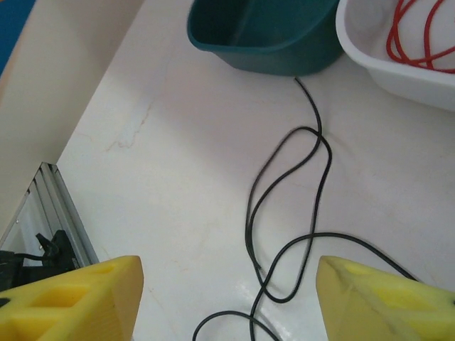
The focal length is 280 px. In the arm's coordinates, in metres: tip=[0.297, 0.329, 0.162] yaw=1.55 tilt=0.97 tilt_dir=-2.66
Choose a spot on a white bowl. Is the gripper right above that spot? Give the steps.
White bowl: pixel (364, 20)
Going straight down, the gripper lands at: (342, 269)
Offset right in the picture ≈ 0.048 m
Offset up in the picture ≈ 0.171 m
Picture right, in the arm's axes = (cos(yaw), sin(yaw)) = (cos(1.55), sin(1.55)) = (0.021, 1.000)
Picture up, in the arm's axes = (-sin(yaw), cos(yaw)) = (-1.000, 0.021)
Move = offset right × picture right + offset up × picture up = 0.048 × (0.021, 1.000) + 0.171 × (-1.000, 0.021) = (-0.170, 0.052) m
Goal = tip + move = (0.297, 0.329) + (-0.170, 0.052) = (0.127, 0.381) m
Length of the move = √((-0.170)² + 0.052²) = 0.178 m
Lined up (within 0.02 m)? 0.178 ≥ 0.02, so no
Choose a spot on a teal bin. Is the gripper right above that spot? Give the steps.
Teal bin: pixel (274, 37)
Going straight down, the gripper lands at: (342, 269)
Offset right in the picture ≈ -0.038 m
Offset up in the picture ≈ 0.232 m
Picture right, in the arm's axes = (cos(yaw), sin(yaw)) = (cos(1.55), sin(1.55)) = (0.021, 1.000)
Picture up, in the arm's axes = (-sin(yaw), cos(yaw)) = (-1.000, 0.021)
Move = offset right × picture right + offset up × picture up = -0.038 × (0.021, 1.000) + 0.232 × (-1.000, 0.021) = (-0.233, -0.033) m
Goal = tip + move = (0.297, 0.329) + (-0.233, -0.033) = (0.064, 0.296) m
Length of the move = √((-0.233)² + (-0.033)²) = 0.235 m
Lined up (within 0.02 m)? 0.235 ≥ 0.02, so no
